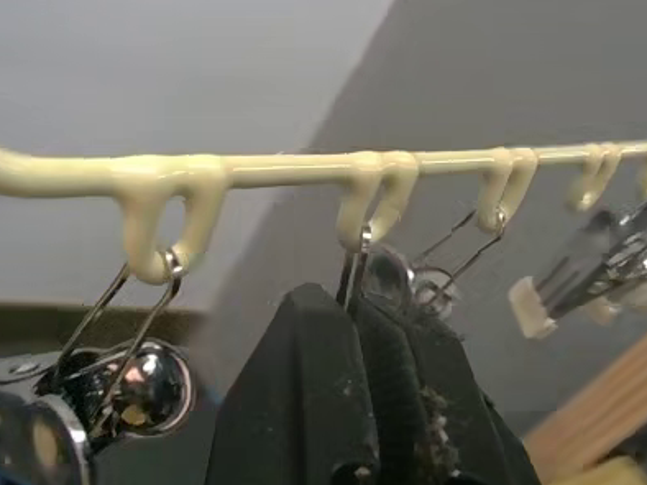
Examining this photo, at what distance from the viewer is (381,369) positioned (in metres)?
0.080

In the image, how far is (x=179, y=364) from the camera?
0.425 feet

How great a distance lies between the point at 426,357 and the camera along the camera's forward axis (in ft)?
0.259

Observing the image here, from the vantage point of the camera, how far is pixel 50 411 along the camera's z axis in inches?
4.22

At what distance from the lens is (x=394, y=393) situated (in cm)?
7.6

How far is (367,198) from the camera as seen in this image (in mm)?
110

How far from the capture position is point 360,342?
86mm

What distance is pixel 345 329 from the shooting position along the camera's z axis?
0.264 feet

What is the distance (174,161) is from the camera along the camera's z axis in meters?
0.093
